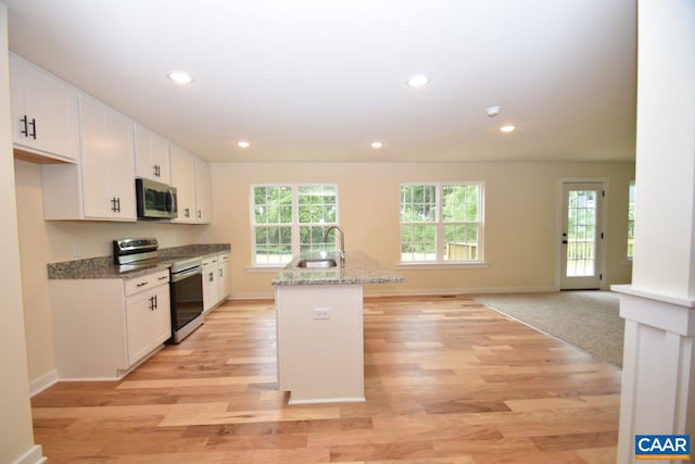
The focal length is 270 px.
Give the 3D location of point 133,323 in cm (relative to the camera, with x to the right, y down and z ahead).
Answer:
(-186, 79, 237)

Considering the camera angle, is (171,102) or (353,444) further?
(171,102)

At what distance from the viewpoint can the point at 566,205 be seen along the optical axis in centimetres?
502

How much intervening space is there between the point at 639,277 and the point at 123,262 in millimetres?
4000

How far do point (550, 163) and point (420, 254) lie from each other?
2881mm

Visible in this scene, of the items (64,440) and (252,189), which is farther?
(252,189)

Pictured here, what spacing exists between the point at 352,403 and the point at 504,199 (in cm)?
455

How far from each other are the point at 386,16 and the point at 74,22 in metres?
1.65

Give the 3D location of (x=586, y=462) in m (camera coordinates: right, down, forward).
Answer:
(1.29, 1.24, 1.47)

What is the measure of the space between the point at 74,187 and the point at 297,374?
230cm

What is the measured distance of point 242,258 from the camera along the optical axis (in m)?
4.78

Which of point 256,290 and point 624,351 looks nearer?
point 624,351

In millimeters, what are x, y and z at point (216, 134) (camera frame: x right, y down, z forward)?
(-1558, -1164, 3250)

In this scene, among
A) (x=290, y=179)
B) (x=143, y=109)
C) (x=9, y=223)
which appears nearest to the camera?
(x=9, y=223)

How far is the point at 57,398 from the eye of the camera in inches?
80.4

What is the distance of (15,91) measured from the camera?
1706 mm

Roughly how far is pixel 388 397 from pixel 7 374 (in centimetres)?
215

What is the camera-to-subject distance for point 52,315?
7.31 feet

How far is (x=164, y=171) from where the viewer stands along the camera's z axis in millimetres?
3385

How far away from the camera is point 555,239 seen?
5.04 metres

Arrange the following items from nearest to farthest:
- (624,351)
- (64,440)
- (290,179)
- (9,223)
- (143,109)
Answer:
(624,351) < (9,223) < (64,440) < (143,109) < (290,179)

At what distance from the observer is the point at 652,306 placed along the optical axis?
92 centimetres

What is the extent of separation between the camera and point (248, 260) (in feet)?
15.7
